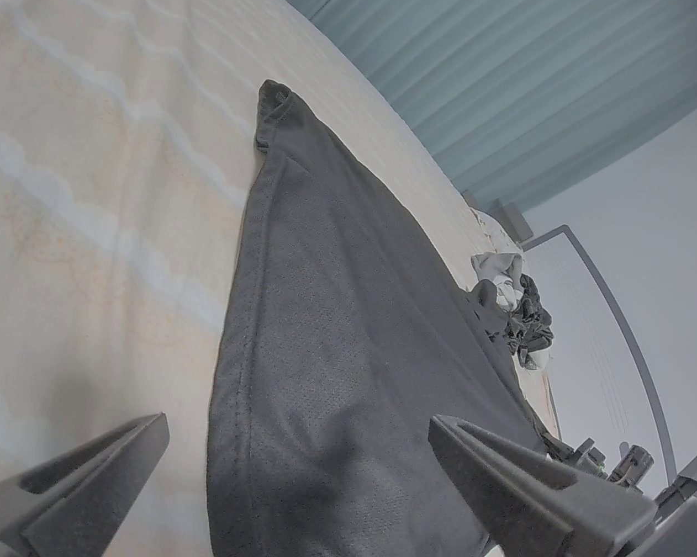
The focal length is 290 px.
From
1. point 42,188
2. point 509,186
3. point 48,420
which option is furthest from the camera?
point 509,186

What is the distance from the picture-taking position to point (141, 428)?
0.061 meters

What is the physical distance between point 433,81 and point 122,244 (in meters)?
1.668

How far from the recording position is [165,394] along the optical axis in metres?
0.079

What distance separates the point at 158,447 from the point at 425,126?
174.8 centimetres

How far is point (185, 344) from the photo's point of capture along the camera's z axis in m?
0.093

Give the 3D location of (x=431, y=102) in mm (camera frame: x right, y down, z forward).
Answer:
(469, -927, 1386)

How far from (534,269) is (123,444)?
1823 mm

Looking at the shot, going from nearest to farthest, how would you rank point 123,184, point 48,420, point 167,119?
point 48,420, point 123,184, point 167,119

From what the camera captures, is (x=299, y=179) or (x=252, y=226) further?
(x=299, y=179)

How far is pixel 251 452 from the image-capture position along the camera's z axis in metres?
0.089

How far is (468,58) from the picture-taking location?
1.204m

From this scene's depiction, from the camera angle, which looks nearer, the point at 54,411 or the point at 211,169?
the point at 54,411

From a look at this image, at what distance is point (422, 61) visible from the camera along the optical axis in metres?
1.241

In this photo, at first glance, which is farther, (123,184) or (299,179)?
(299,179)

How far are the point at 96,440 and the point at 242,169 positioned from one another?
162mm

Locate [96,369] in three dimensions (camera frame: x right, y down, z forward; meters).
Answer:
(-0.076, 0.029, 0.064)

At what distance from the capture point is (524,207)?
1.842 m

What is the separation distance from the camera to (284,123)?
220mm

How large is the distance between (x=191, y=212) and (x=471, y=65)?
5.531 ft

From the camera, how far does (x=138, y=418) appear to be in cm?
6.8

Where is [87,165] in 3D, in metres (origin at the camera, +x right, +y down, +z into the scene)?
(-0.108, -0.050, 0.085)

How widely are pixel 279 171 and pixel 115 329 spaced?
0.142 metres
